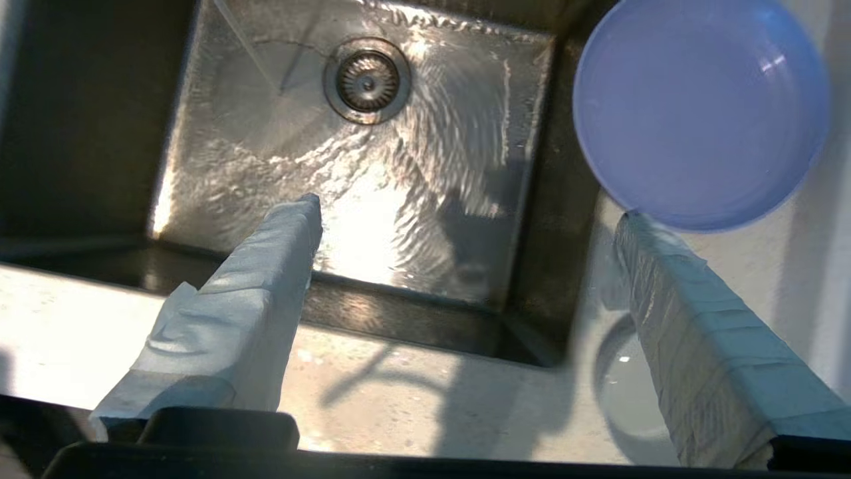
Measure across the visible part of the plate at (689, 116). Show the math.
True span ≈ 20.0 cm
Endpoints: (573, 116), (830, 116)
Span in the image = 830 − 573 = 257 px
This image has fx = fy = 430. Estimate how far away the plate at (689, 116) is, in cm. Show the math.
Distance = focal length × true span / span in the image = 430 × 20.0 / 257 = 33.5 cm
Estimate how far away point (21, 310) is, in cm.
34.1
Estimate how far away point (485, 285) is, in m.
0.581
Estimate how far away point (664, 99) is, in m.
0.346
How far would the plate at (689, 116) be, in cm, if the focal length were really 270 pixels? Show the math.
Distance = focal length × true span / span in the image = 270 × 20.0 / 257 = 21.0 cm
